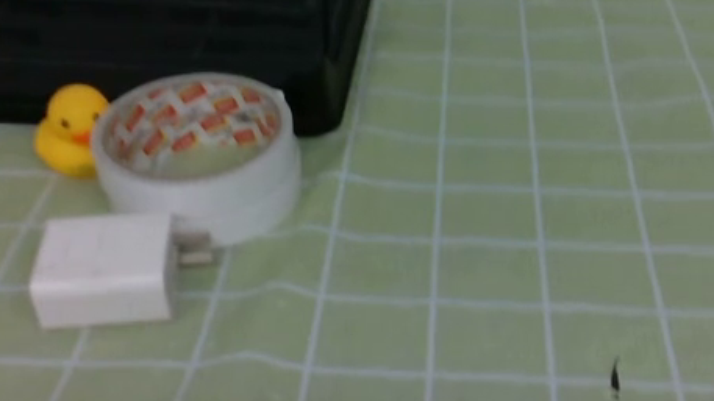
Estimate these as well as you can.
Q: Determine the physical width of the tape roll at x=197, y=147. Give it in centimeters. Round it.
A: Approximately 9 cm.
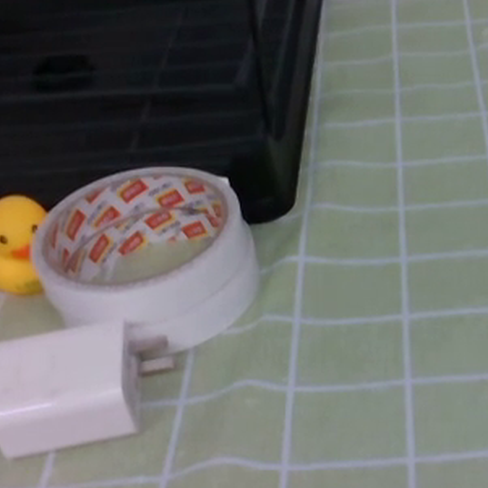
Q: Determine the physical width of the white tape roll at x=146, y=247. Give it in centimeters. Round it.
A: Approximately 9 cm.
